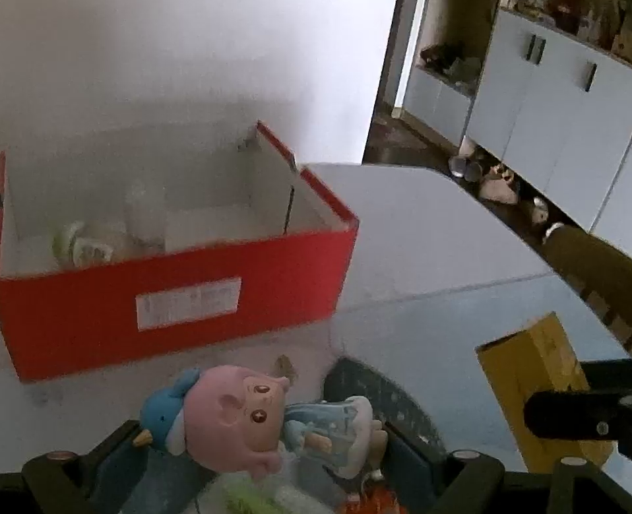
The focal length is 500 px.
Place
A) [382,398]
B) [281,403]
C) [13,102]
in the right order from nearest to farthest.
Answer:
[281,403]
[382,398]
[13,102]

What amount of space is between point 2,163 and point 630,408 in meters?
0.48

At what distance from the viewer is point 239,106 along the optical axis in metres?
1.26

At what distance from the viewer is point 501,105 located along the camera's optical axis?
7.703 ft

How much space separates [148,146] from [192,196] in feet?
0.26

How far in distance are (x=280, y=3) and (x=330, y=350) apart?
3.354 ft

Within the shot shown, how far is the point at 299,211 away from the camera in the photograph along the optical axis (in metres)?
0.46

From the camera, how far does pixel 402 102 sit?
10.167ft

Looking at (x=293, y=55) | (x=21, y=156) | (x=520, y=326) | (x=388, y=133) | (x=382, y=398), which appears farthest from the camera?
(x=388, y=133)

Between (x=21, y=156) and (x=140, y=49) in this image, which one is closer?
(x=21, y=156)

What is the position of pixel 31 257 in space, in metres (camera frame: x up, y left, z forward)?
(0.005, 0.278, 0.429)

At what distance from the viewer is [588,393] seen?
0.498 feet

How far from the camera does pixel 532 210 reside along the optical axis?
2269 millimetres

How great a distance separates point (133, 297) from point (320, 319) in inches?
6.99

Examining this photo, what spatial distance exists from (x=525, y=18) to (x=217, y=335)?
238.4 centimetres

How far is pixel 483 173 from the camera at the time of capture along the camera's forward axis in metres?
2.58

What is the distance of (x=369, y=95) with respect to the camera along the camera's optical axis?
1400mm

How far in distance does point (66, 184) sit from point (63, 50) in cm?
75.0

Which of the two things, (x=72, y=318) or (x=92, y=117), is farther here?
(x=92, y=117)

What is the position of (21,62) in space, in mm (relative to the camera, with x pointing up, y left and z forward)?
(476, 664, 936)

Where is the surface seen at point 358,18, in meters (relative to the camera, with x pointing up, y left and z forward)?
(0.651, -0.128, 1.235)

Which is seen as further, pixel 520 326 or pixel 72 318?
pixel 520 326

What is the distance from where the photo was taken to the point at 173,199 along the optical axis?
1.694 feet
